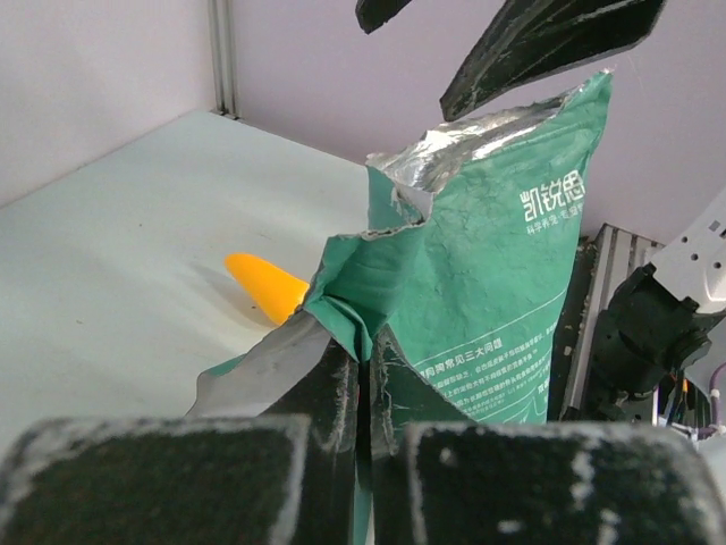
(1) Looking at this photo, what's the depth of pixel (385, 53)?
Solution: 78 cm.
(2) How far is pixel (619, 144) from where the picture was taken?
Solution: 69 cm.
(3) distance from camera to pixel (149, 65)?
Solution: 78 cm.
